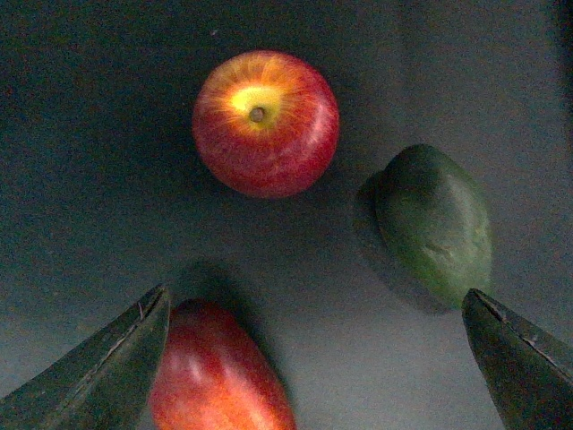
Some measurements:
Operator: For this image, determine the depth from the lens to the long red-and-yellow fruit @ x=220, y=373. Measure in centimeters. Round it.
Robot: Depth: 18 centimeters.
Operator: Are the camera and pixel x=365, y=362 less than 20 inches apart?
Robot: yes
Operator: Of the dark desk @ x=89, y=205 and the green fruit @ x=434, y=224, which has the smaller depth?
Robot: The green fruit.
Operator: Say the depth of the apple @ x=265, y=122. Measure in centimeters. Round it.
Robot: It's roughly 17 centimeters from the lens.
